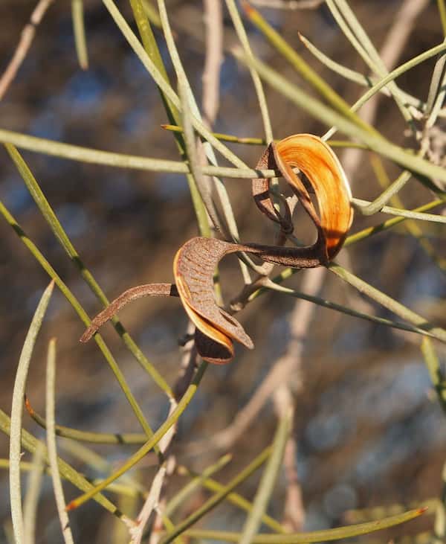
For this image, is the camera closer to the thin green leaf near (81,264) or not, when compared with point (188,294)?
Answer:
No
Say which is nearer to the lens: point (302,142) or point (437,90).
Answer:
Point (302,142)
The twisted pod near (214,250): less than 9.8 cm from camera?
Answer:
No
How far does the camera sit from point (214,315)? Answer in cm.
Answer:
15 cm
